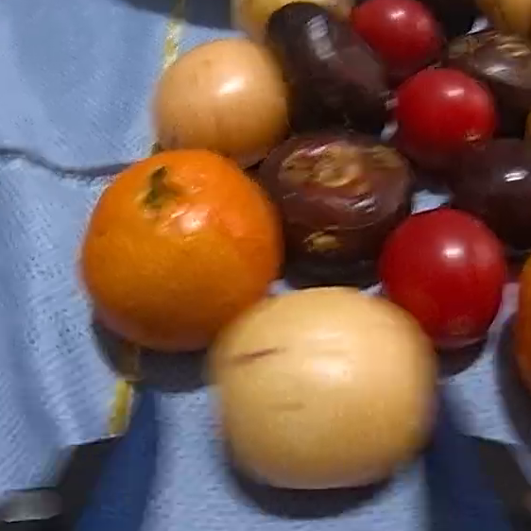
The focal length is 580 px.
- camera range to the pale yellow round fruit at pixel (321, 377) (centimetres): 9.9
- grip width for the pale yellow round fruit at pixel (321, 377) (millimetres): 41
